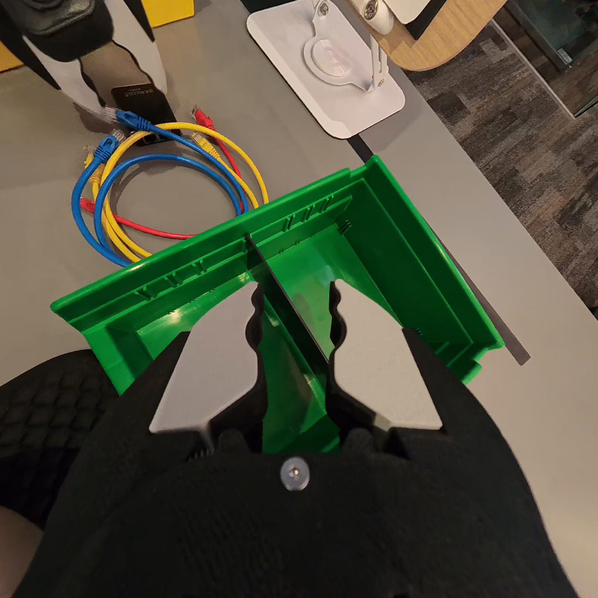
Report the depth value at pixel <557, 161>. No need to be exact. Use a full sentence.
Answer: Pixel <557, 161> is at a depth of 1.62 m.
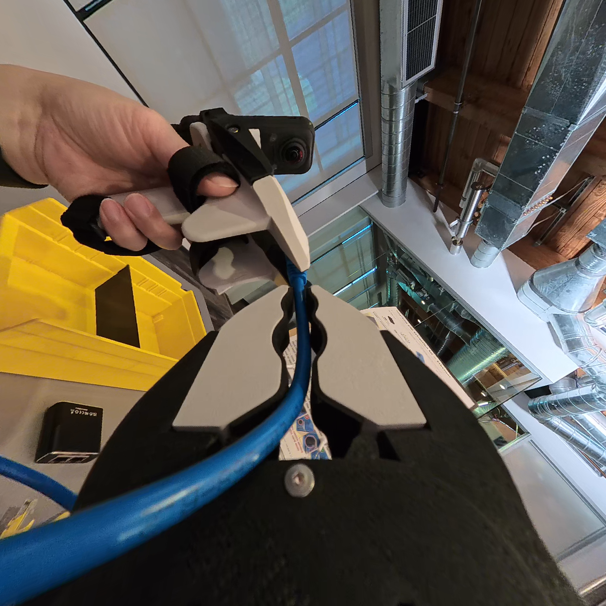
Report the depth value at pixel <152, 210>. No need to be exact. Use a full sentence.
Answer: Pixel <152, 210> is at a depth of 0.16 m.
